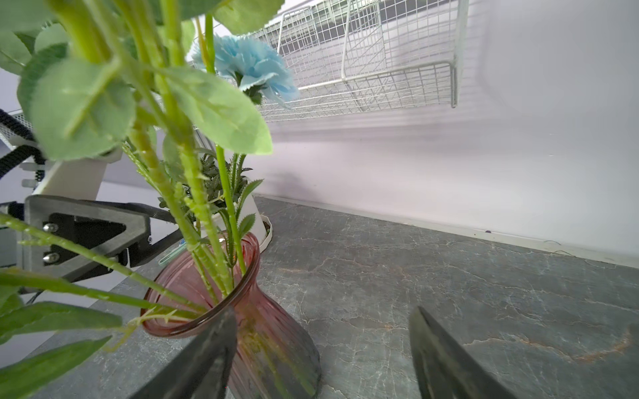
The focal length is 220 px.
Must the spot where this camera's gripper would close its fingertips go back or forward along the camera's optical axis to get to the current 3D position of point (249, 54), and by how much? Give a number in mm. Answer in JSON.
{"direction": "forward", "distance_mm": 67}

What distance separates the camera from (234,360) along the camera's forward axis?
20.8 cm

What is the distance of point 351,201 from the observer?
0.575 metres

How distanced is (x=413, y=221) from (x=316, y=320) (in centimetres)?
27.8

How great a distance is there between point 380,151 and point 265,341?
37.5cm

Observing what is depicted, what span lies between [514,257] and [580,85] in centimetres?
23.3

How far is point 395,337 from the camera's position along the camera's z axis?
312 millimetres

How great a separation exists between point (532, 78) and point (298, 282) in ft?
1.517

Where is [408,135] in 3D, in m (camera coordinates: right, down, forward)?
(0.166, -0.105, 0.419)

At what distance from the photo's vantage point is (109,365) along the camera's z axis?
1.327 feet

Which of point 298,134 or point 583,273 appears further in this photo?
point 298,134

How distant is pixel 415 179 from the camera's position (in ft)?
1.486

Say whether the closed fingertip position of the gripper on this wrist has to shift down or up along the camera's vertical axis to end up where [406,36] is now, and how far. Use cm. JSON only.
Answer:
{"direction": "up", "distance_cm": 27.6}

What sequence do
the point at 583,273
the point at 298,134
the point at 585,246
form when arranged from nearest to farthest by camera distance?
the point at 583,273, the point at 585,246, the point at 298,134

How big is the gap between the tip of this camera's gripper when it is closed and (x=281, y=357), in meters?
0.180

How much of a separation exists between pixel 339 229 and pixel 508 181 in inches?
12.61

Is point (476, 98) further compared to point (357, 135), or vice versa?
point (357, 135)

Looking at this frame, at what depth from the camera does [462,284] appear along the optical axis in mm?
344

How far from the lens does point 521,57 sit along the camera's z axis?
292mm

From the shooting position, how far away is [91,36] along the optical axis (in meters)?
0.071

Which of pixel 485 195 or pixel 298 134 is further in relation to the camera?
pixel 298 134

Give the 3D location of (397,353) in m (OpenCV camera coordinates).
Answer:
(0.102, 0.196, 0.297)

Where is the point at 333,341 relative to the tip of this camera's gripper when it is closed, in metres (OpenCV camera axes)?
(0.020, 0.151, 0.235)

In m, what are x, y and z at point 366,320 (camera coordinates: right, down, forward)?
(0.071, 0.179, 0.341)

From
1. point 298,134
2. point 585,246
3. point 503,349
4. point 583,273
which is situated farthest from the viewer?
point 298,134

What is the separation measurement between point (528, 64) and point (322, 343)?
0.454 metres

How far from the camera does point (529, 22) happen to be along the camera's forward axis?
27.2 centimetres
